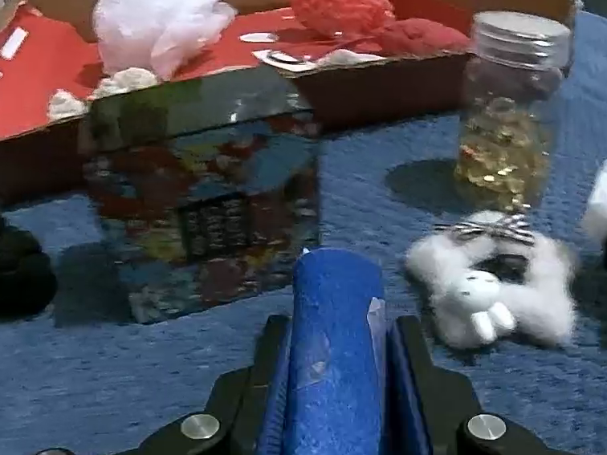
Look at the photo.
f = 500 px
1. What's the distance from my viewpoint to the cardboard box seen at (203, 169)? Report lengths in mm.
133 mm
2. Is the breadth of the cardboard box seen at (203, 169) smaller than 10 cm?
yes
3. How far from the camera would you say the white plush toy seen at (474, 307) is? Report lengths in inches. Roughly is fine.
6 in
